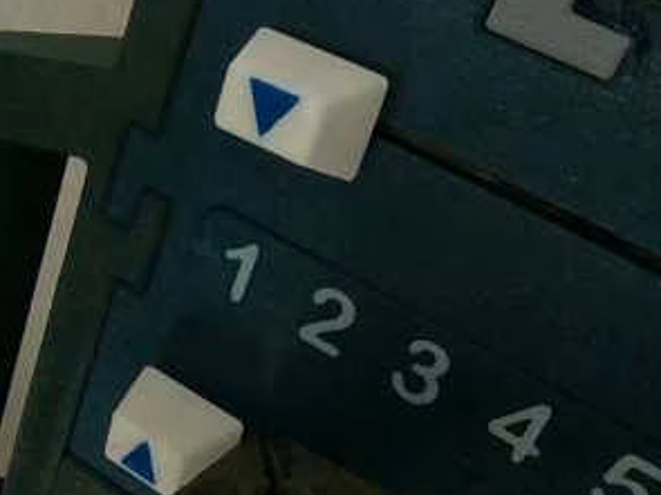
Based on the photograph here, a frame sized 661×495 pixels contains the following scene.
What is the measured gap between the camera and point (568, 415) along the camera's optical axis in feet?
0.409

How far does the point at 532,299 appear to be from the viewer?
0.123m

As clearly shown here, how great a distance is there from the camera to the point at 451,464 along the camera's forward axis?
0.436 feet

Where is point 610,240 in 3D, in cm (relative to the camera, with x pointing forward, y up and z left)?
(11.8, 0.1, -3.3)

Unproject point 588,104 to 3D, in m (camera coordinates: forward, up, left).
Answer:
(0.115, 0.016, -0.029)

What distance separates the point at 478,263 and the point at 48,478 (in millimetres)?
90

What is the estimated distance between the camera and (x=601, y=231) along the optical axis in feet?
0.389

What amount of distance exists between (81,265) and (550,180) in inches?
2.91

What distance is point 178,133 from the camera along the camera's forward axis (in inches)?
5.37

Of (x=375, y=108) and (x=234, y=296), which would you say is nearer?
(x=375, y=108)

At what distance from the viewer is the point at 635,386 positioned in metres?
0.121

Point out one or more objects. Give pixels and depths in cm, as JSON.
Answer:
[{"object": "bottom slider", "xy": [173, 431], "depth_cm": 13.7}, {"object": "top slider", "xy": [303, 106], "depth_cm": 11.2}]

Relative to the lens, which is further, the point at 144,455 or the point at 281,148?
the point at 144,455

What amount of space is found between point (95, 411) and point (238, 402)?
2.9 cm

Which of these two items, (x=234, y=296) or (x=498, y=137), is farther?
(x=234, y=296)

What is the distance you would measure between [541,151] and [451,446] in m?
0.042

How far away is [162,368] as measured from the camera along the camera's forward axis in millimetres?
148

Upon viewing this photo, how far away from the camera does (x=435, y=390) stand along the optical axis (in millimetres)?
131
